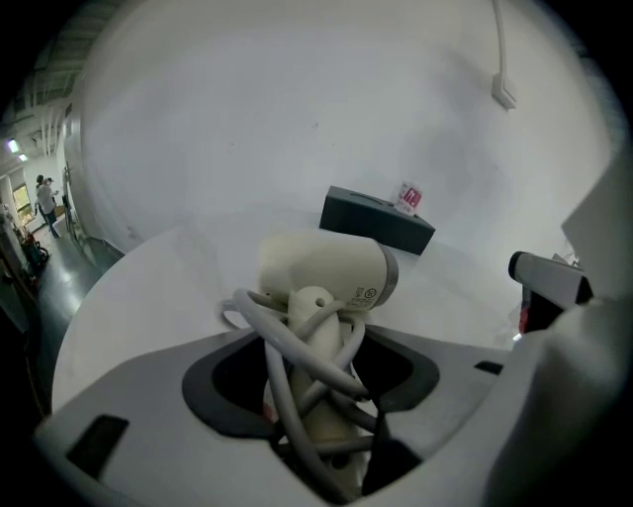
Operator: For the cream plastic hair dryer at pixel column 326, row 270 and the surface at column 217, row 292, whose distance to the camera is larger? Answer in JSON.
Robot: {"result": "surface at column 217, row 292"}
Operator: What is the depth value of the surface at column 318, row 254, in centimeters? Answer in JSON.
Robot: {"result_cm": 9.1}
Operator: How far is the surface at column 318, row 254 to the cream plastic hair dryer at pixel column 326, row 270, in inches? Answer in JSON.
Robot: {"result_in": 0.4}
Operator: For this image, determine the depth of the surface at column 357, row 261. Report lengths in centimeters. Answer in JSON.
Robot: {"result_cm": 9.7}
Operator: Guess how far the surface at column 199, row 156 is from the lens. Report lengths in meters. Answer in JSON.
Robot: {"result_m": 0.360}
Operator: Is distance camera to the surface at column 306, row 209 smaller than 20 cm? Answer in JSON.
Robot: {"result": false}
